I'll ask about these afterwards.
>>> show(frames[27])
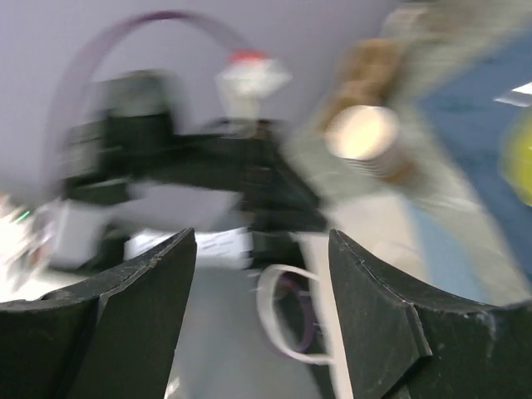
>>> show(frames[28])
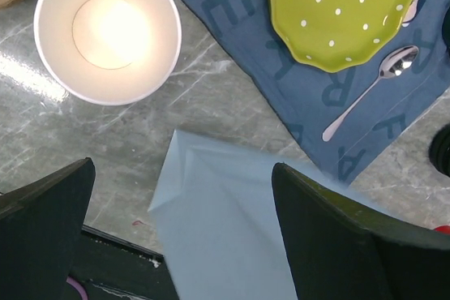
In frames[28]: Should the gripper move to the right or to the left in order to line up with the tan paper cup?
left

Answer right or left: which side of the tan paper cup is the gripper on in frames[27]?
left

